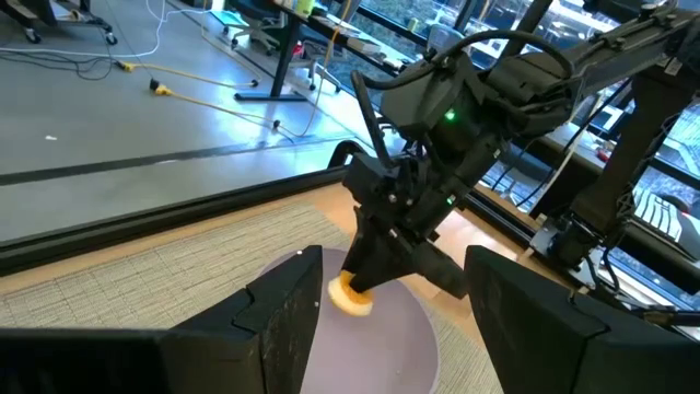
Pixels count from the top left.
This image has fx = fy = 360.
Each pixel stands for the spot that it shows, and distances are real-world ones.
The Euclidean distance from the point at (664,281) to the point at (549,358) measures 1053 millimetres.
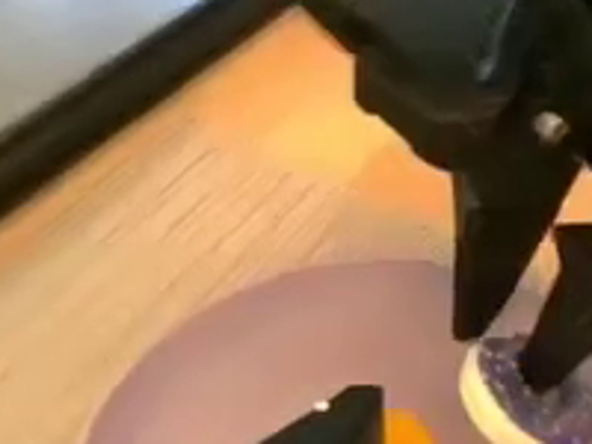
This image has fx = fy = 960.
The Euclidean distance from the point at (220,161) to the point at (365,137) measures 68 millimetres.
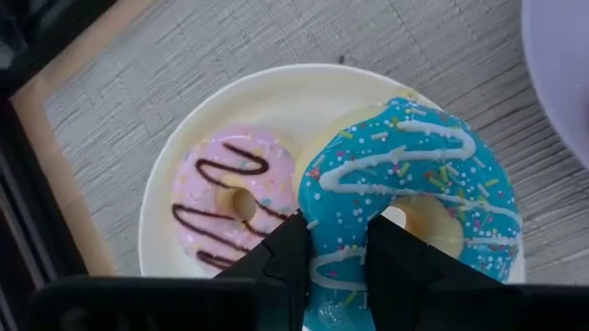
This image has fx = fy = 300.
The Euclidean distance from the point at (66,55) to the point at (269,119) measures 157 millimetres.
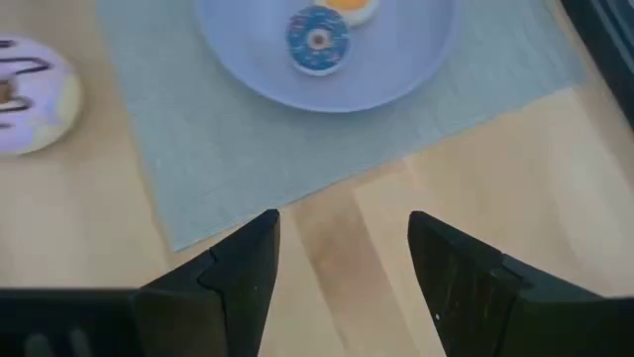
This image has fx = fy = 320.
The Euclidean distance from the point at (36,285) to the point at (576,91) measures 437 millimetres.
